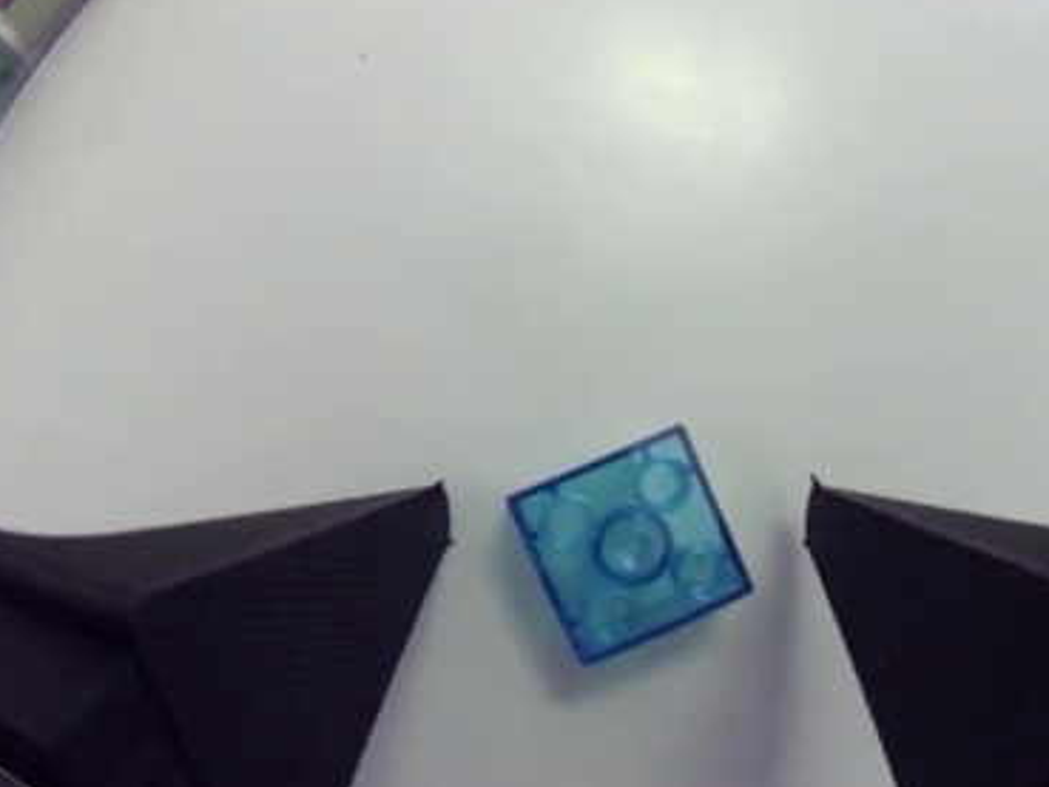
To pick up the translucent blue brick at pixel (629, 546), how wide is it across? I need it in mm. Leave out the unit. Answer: 31
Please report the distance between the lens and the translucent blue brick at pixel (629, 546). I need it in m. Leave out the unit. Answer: 0.100
